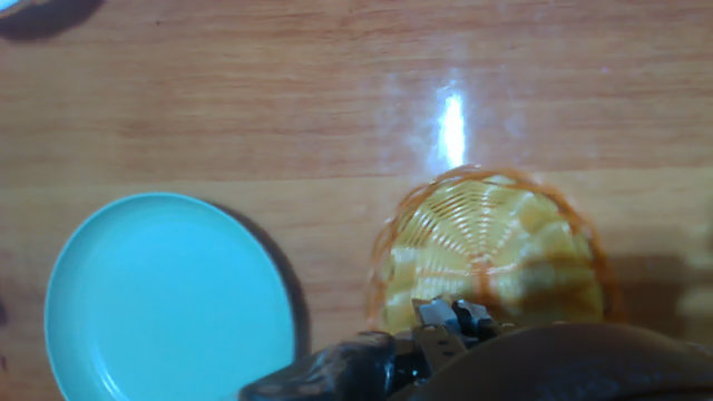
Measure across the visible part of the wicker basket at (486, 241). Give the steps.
Physical size ~ 12.9 cm
Edges: (374, 252), (597, 241)
Apparent size = sqrt((597 - 374)**2 + (252 - 241)**2) = 223 px
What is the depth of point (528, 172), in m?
0.33
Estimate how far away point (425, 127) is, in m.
0.34
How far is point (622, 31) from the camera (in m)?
0.31
